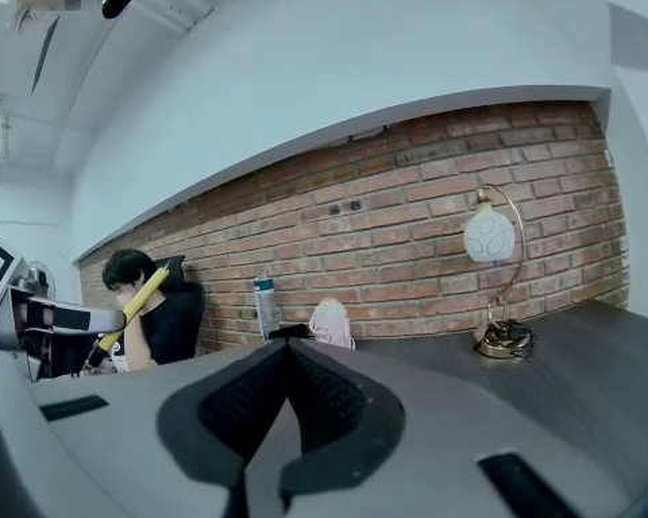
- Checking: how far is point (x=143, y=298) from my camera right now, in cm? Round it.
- The depth is 18 cm.
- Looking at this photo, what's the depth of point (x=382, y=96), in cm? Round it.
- 47 cm from the camera.
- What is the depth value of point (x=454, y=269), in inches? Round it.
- Point (x=454, y=269) sits about 23 in away.
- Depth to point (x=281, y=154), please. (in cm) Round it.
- Roughly 64 cm from the viewpoint.
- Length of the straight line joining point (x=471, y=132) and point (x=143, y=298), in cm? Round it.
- Close to 89 cm.
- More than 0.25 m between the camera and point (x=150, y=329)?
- Yes
